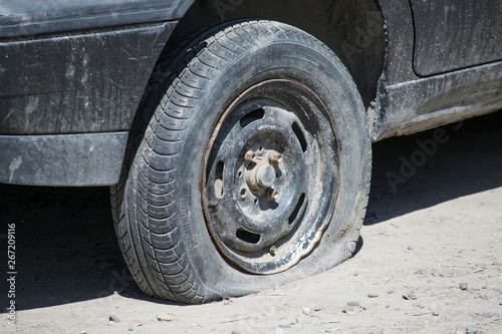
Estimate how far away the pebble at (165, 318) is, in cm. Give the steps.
Opposite edges: (156, 317), (171, 317)
Actual span ≈ 5.8 cm
Span in the image = 171 − 156 = 15 px
Focal length ≈ 1240 px
Depth = focal length × actual span ÷ span in the image = 1240 × 5.8 ÷ 15 = 479.5 cm
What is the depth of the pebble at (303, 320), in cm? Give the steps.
Opposite edges: (296, 319), (311, 319)
Actual span ≈ 5.9 cm
Span in the image = 311 − 296 = 15 px
Depth = focal length × actual span ÷ span in the image = 1240 × 5.9 ÷ 15 = 487.7 cm
